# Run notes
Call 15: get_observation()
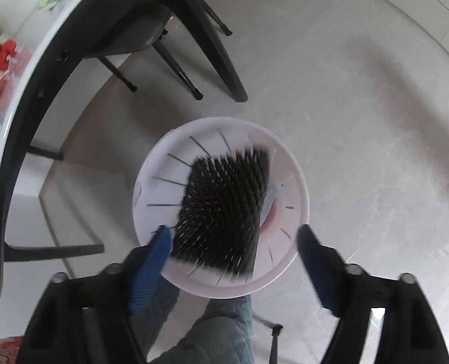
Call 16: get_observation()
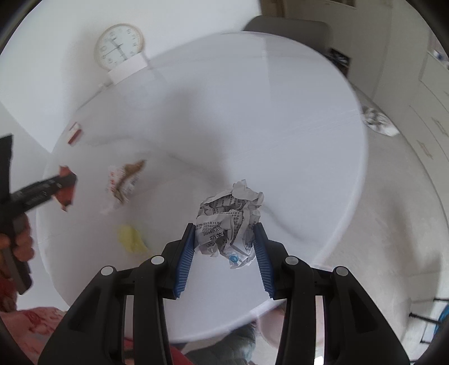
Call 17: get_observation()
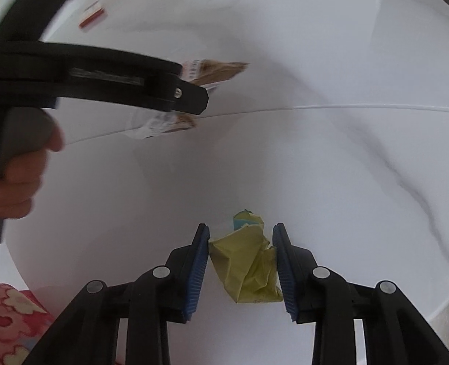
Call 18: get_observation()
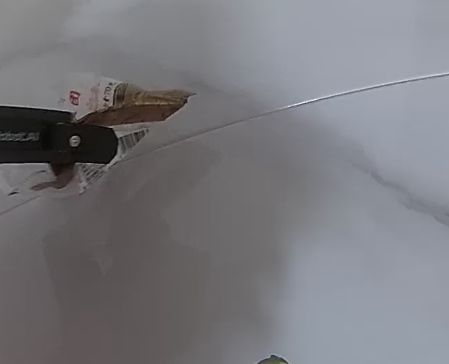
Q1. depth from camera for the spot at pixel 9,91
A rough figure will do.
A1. 0.35m

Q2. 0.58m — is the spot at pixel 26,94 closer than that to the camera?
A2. Yep

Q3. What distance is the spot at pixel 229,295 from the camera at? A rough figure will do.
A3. 0.18m

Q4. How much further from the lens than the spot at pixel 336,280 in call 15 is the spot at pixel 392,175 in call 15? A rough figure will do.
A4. 0.57m

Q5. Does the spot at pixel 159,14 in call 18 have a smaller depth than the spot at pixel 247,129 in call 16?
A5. Nope

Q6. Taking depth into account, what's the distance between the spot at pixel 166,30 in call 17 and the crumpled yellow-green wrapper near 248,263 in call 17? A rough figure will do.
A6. 0.34m

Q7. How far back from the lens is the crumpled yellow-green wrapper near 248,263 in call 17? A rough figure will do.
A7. 0.10m

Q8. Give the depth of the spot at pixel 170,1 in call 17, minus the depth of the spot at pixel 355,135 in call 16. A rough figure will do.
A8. 0.09m

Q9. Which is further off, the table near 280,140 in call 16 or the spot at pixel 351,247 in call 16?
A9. The spot at pixel 351,247 in call 16

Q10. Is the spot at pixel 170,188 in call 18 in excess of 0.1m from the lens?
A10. Yep

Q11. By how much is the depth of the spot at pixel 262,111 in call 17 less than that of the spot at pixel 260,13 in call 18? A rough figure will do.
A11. 0.10m

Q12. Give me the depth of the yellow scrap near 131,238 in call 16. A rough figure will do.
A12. 0.22m

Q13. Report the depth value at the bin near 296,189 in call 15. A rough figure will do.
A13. 0.27m

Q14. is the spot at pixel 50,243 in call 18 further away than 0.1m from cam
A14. Yep

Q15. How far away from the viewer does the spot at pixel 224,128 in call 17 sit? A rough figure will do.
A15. 0.20m

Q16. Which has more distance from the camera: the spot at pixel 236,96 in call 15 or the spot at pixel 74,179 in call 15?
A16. The spot at pixel 74,179 in call 15

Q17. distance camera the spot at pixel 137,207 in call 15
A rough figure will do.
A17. 0.30m

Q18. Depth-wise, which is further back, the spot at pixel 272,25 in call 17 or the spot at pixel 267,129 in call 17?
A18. The spot at pixel 272,25 in call 17

